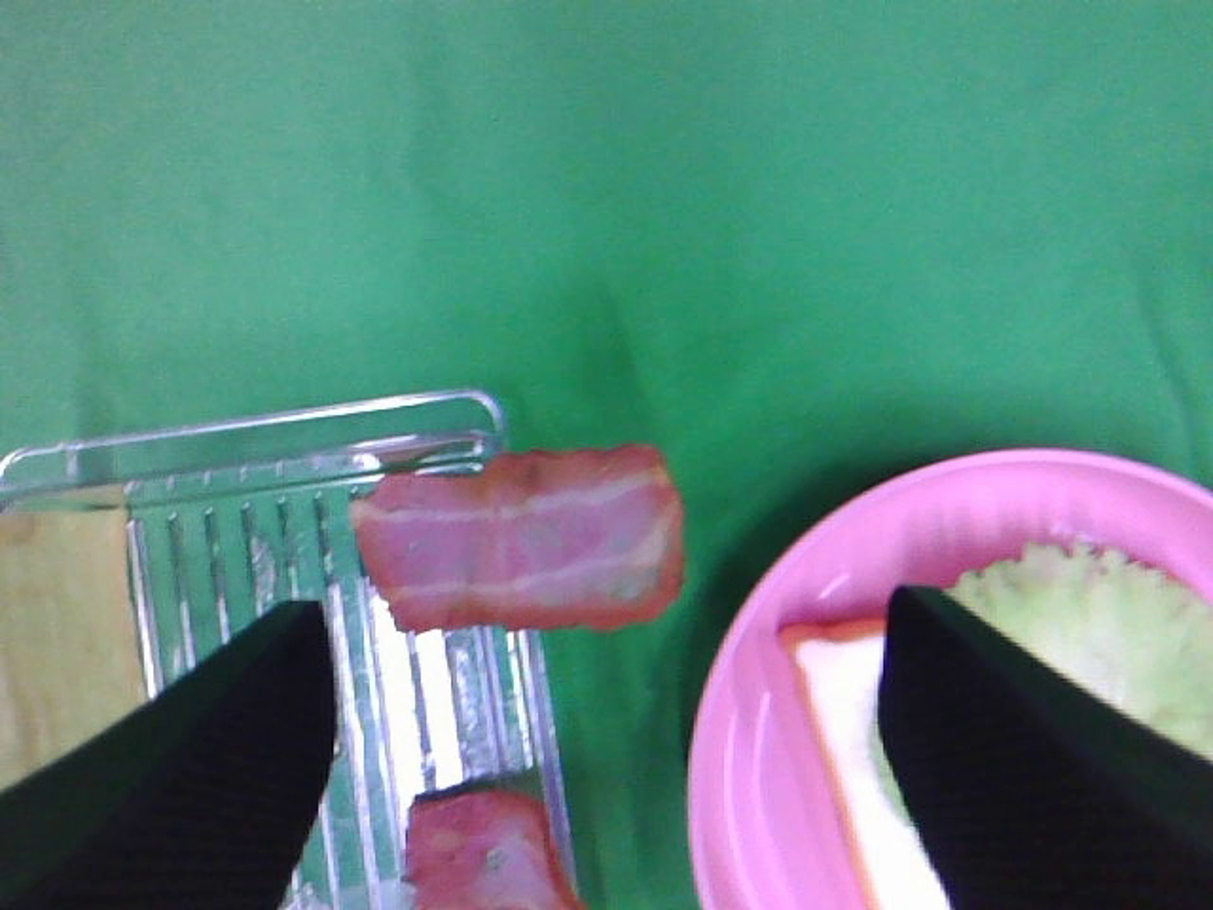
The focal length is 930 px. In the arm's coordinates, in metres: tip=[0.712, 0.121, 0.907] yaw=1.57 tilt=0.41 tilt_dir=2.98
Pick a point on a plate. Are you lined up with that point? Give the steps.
Plate: pixel (768, 848)
Spot straight below the gripper: (561, 566)
Error right in the picture ≈ 0.067 m
Error up in the picture ≈ -0.089 m
Picture right, in the arm's axes = (cos(yaw), sin(yaw)) = (cos(1.57), sin(1.57)) = (0.001, 1.000)
Picture up, in the arm's axes = (-sin(yaw), cos(yaw)) = (-1.000, 0.001)
Move = error right × picture right + error up × picture up = 0.067 × (0.001, 1.000) + (-0.089) × (-1.000, 0.001) = (0.089, 0.067) m
Goal = tip + move = (0.712, 0.121) + (0.089, 0.067) = (0.801, 0.188) m
Distance to move = √(0.089² + 0.067²) = 0.111 m
Lined up (within 0.02 m)? 0.111 ≥ 0.02, so no
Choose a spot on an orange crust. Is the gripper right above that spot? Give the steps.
Orange crust: pixel (848, 630)
Spot straight below the gripper: (561, 566)
Error right in the picture ≈ 0.090 m
Error up in the picture ≈ -0.024 m
Picture right, in the arm's axes = (cos(yaw), sin(yaw)) = (cos(1.57), sin(1.57)) = (0.001, 1.000)
Picture up, in the arm's axes = (-sin(yaw), cos(yaw)) = (-1.000, 0.001)
Move = error right × picture right + error up × picture up = 0.090 × (0.001, 1.000) + (-0.024) × (-1.000, 0.001) = (0.024, 0.090) m
Goal = tip + move = (0.712, 0.121) + (0.024, 0.090) = (0.736, 0.211) m
Distance to move = √(0.024² + 0.090²) = 0.093 m
Lined up (within 0.02 m)? 0.093 ≥ 0.02, so no
